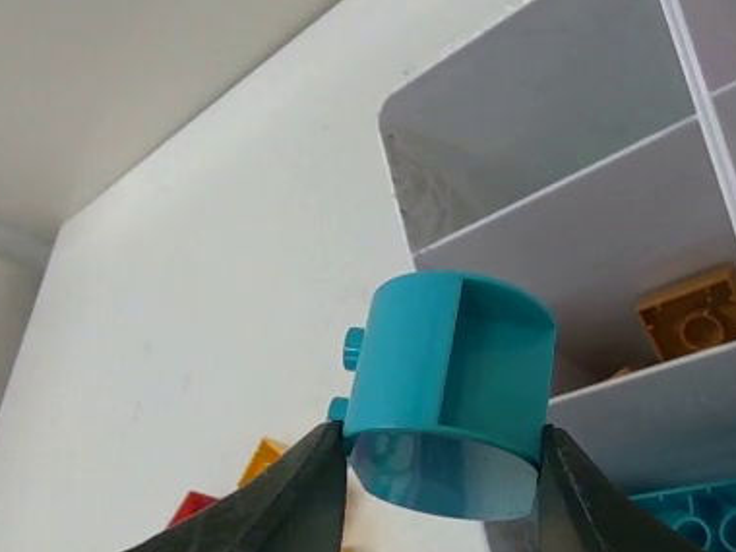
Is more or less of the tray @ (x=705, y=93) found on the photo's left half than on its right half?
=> Less
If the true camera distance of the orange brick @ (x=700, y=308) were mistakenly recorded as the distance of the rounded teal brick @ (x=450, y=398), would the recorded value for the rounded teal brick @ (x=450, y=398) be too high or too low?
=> Too high
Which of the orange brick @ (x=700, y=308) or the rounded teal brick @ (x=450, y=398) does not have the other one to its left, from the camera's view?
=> The rounded teal brick
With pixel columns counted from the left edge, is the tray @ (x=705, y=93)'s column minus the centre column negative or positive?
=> Positive
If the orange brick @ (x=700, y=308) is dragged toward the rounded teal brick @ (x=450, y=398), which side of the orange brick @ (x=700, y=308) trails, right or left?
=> Right
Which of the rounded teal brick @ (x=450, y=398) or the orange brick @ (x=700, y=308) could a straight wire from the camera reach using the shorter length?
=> The rounded teal brick
